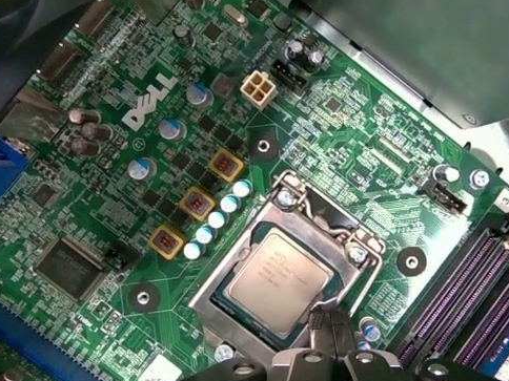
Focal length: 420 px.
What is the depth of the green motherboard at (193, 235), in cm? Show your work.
Actual span ≈ 15.9 cm
Endpoints: (88, 369), (340, 52)
Span in the image = √((340 - 88)² + (369 - 52)²) = 405 px
Distance = focal length × actual span / span in the image = 420 × 15.9 / 405 = 16.5 cm
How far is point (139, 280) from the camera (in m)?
0.161
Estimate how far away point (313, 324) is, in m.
0.144
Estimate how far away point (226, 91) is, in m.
0.160
